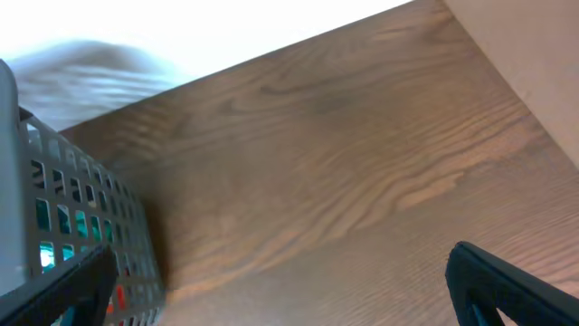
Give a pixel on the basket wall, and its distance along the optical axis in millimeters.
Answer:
[62,208], 273 millimeters

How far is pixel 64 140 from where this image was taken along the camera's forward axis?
0.314m

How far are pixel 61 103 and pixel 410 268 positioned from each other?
601 mm

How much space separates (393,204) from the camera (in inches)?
17.35

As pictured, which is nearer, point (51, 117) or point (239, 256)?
point (239, 256)

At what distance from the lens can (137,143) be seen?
0.509m

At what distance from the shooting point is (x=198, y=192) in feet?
1.544

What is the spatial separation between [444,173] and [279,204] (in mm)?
260

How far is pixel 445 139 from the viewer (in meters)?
0.468

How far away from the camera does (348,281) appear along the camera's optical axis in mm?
409

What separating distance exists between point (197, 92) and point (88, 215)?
0.976 feet

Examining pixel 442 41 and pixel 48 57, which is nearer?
pixel 48 57

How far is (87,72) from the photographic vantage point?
0.444 metres

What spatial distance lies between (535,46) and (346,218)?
380 millimetres

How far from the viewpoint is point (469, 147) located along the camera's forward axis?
1.514 ft

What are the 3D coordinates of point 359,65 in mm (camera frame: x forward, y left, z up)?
(528, -131, 173)

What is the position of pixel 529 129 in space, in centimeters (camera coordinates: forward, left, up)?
(46.4, -38.7, 5.1)

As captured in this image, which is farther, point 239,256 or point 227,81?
point 227,81
